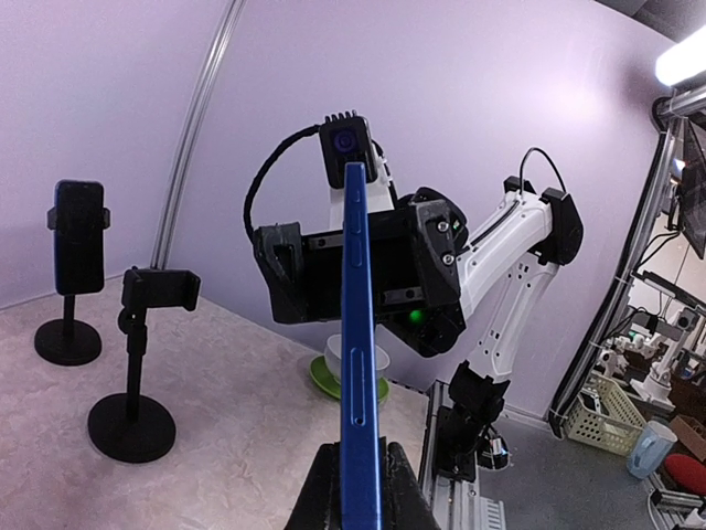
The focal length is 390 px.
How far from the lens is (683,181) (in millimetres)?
482

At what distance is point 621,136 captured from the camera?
643mm

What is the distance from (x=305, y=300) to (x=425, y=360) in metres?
0.62

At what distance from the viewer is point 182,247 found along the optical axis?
0.91 meters

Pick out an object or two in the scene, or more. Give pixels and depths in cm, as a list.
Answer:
- blue phone [359, 331]: 8.9 cm
- empty phone stand [135, 371]: 36.7 cm

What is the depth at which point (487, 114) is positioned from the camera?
706mm

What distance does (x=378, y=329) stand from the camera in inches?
32.71

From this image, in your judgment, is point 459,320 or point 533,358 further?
point 533,358

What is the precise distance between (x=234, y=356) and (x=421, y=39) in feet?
2.36

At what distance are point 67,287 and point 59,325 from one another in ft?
0.49

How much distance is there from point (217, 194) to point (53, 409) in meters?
0.62

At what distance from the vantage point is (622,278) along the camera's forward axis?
2.183 ft

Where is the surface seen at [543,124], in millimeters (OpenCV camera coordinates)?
(377, -282, 681)

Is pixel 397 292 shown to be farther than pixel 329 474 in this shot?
Yes

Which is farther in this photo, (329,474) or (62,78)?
(62,78)

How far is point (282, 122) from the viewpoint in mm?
803

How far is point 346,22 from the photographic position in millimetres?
734

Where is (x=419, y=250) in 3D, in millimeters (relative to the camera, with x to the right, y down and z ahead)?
(40, -9, 233)
